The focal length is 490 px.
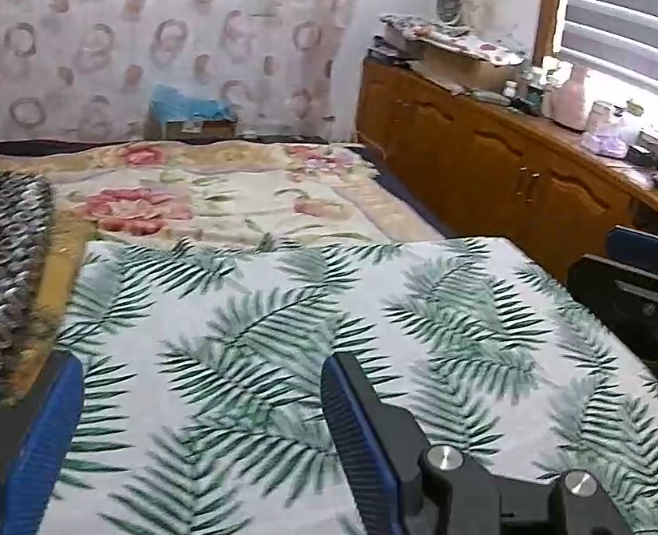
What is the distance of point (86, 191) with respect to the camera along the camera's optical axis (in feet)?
3.617

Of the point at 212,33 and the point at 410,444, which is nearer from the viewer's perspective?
the point at 410,444

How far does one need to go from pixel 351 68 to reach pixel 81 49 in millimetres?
1279

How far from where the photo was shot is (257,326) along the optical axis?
388 millimetres

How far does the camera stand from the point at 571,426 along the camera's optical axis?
1.191 ft

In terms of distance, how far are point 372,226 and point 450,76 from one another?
0.995 m

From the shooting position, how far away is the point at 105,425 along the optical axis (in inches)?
10.71

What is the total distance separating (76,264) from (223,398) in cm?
15.1

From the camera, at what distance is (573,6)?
169.0 cm

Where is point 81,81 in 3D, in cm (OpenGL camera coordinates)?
(-98.7, 76.7, -172.1)

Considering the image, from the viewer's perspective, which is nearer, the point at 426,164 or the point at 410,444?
the point at 410,444

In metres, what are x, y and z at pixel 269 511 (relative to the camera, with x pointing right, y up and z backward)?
(-0.026, -0.137, -0.251)

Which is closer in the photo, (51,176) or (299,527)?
(299,527)

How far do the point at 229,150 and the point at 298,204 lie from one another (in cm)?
35.1

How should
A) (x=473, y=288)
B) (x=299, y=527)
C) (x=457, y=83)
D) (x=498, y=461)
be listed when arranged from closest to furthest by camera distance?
(x=299, y=527), (x=498, y=461), (x=473, y=288), (x=457, y=83)

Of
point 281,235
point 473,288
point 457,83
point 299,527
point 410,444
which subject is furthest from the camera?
point 457,83

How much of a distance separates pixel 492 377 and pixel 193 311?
25.7 centimetres

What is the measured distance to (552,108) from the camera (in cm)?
172.0

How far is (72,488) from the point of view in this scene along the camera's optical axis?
22.9cm

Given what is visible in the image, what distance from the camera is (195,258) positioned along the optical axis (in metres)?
0.449

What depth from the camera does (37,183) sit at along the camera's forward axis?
0.388 m

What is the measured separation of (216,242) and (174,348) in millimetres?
694

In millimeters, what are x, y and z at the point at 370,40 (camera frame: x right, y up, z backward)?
(249, 1103, -2255)
